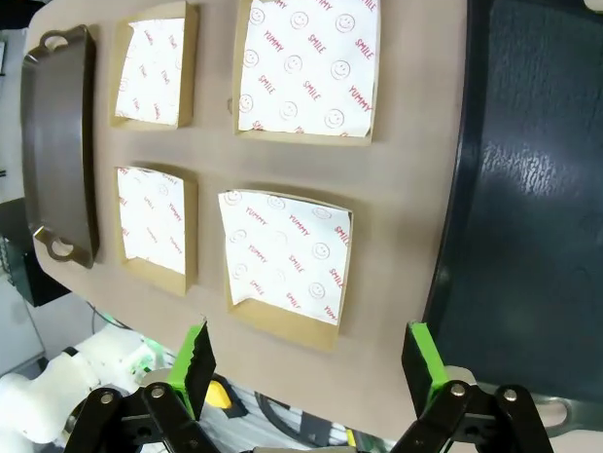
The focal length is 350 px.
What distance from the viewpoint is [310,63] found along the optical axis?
297mm

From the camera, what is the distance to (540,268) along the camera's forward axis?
0.25m

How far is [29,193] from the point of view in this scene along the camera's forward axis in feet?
1.90

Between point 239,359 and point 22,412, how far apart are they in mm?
496

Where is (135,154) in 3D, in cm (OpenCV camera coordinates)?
(-21.7, -9.5, 42.2)

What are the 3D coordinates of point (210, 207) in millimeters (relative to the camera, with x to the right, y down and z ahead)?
(-102, -22, 388)

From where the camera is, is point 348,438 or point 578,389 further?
point 348,438

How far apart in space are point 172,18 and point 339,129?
24.7cm

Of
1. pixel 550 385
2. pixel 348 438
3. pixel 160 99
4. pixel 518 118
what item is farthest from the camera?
pixel 348 438

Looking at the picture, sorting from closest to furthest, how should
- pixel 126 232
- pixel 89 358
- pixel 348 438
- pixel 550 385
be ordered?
pixel 550 385 → pixel 126 232 → pixel 348 438 → pixel 89 358

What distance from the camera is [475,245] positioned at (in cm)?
27.2

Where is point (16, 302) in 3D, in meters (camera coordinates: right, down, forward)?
(-3.258, 0.843, 3.007)

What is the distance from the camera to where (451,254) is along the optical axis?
27.8 cm

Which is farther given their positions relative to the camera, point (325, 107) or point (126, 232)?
point (126, 232)

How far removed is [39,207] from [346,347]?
2.175 ft

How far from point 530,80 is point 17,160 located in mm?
3555

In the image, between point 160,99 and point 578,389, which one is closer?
point 578,389

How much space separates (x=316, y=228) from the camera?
13.26 inches

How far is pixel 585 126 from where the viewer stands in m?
0.21

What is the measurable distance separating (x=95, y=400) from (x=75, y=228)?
56.6 cm

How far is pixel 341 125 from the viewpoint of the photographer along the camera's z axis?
30.1 cm

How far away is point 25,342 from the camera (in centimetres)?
316.4

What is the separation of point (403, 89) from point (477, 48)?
7.3cm
